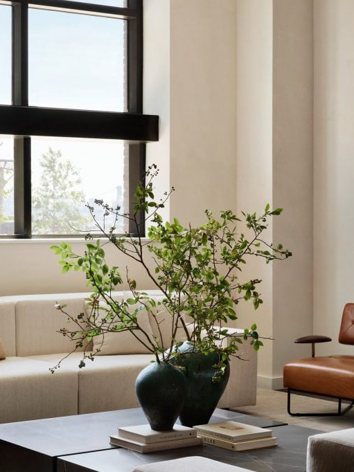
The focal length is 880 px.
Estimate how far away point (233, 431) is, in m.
4.227
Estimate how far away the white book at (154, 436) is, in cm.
414.8
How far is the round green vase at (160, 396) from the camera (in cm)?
407.0
